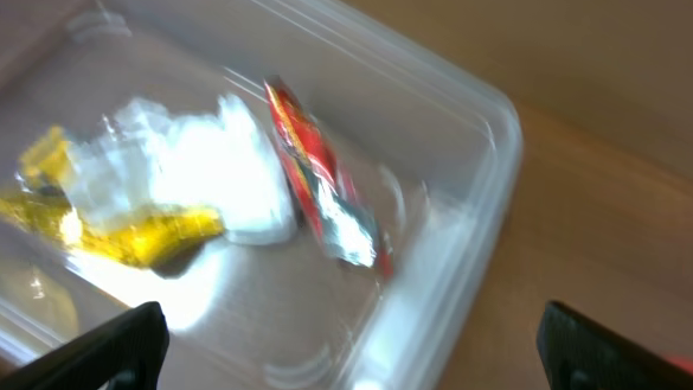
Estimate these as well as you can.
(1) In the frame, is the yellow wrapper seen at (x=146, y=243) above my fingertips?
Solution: yes
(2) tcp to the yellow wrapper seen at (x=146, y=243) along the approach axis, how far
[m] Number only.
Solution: 0.107
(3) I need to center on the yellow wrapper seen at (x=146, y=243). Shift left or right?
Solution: left
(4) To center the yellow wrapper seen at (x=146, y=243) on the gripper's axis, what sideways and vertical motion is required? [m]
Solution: 0.117 to the left, then 0.052 down
